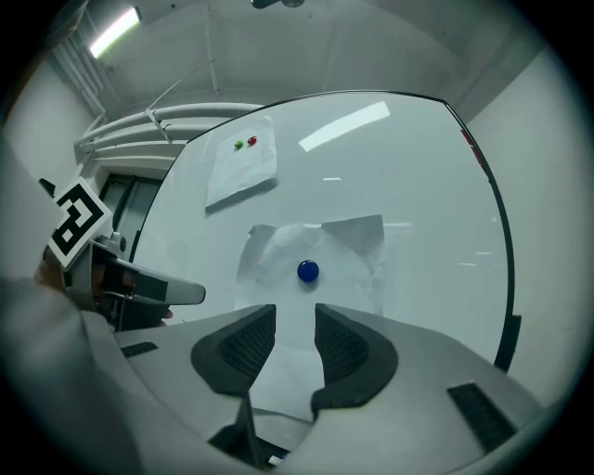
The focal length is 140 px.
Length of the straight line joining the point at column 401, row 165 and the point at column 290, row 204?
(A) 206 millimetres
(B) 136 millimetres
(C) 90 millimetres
(A)
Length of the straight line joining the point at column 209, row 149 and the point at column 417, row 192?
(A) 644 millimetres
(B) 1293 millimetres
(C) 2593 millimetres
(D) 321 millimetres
(A)
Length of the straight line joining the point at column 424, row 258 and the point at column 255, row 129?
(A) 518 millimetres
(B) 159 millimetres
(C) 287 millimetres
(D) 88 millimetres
(A)
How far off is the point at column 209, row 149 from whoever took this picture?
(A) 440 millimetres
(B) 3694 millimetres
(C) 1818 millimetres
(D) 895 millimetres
(A)
